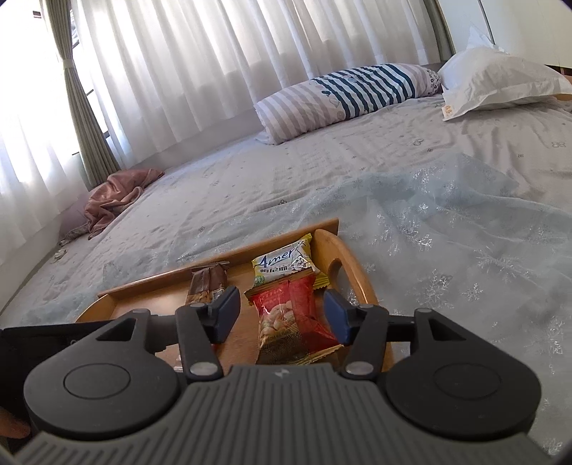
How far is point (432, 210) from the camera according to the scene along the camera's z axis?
0.264 m

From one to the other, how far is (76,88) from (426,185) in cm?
184.2

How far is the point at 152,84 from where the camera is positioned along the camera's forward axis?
50.17 inches

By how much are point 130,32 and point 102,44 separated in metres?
0.214

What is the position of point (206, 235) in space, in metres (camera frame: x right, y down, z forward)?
(-0.126, 0.012, 0.424)

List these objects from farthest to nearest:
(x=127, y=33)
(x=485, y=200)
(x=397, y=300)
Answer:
1. (x=127, y=33)
2. (x=485, y=200)
3. (x=397, y=300)

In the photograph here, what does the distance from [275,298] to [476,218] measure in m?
0.217

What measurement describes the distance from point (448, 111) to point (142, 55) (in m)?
1.594

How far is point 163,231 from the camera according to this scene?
545mm

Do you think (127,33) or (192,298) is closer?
(192,298)

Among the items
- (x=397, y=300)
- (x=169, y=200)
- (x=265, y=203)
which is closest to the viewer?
(x=397, y=300)

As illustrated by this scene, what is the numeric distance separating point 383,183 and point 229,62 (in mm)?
1344

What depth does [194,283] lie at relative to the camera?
0.285 meters

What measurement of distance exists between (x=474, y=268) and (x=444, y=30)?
168.9 centimetres

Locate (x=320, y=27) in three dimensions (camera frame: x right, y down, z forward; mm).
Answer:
(201, -1128, 1177)

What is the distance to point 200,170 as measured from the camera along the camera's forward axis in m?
1.054

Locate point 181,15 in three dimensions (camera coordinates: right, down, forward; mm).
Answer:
(-602, -1239, 1100)

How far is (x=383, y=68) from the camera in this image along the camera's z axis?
1.054m

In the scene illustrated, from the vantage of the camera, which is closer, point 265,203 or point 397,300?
point 397,300

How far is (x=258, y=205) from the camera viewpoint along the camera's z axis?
0.437m

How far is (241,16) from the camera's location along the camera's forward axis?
3.711 feet

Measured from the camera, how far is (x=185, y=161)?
1.523m

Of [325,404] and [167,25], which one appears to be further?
[167,25]
